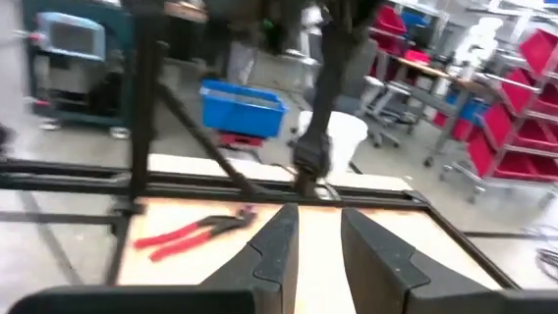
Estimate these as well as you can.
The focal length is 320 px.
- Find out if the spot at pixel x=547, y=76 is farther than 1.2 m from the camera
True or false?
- true
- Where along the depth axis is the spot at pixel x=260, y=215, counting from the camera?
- Roughly 0.67 m from the viewpoint.
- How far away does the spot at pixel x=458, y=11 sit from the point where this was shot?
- Close to 4.85 m.
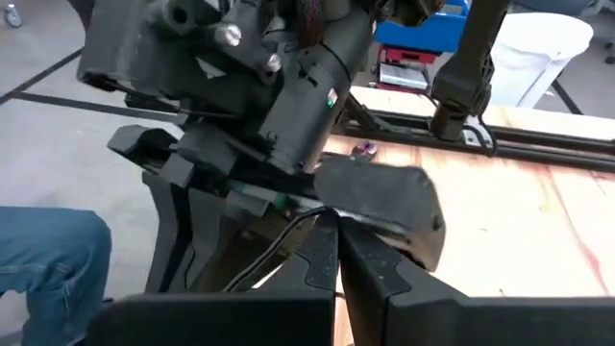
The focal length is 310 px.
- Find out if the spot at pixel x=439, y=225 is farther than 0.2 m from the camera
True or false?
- false
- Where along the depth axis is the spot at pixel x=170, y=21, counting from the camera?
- Roughly 0.08 m from the viewpoint.
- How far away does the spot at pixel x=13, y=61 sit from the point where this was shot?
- Close to 2.22 m.
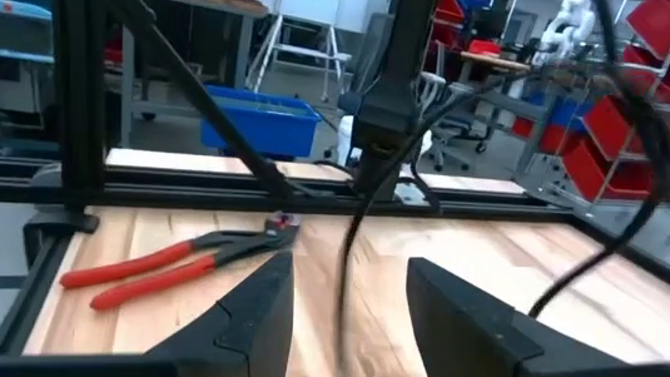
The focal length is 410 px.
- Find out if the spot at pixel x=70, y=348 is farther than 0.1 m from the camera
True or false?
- true
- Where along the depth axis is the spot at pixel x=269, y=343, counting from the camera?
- Roughly 0.07 m from the viewpoint.
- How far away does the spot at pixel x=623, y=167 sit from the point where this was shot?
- Close to 2.86 m.
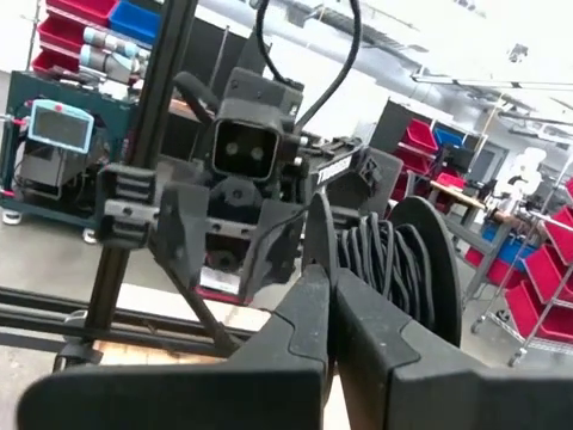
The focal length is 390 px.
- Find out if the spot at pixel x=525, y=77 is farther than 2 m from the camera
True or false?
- true
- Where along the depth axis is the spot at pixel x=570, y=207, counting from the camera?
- Roughly 2.85 m from the viewpoint.
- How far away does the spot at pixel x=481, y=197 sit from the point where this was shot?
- Close to 3.89 m.
